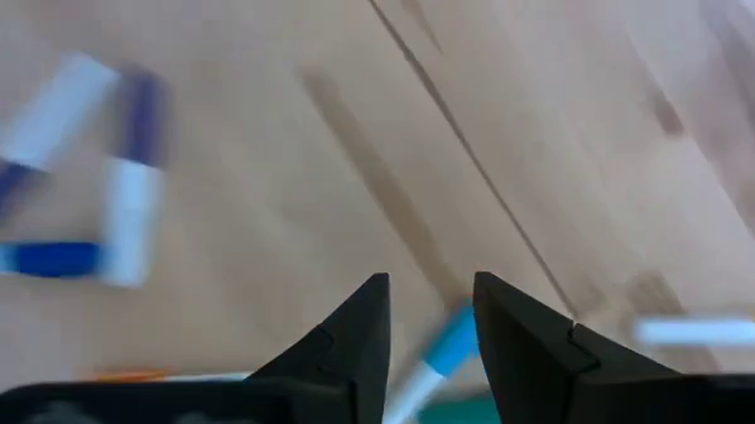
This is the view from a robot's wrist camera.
How far in the gripper's pointing direction does the blue-capped marker near x=445, y=356 lie beyond the fingertips? A rough figure will do. Don't use digits.
Five centimetres.
To get the tool pointing straight at the blue-capped marker near x=445, y=356, which way do I go and by how much? A rough figure will do. Don't use digits.
Right: one centimetre, then down: six centimetres.
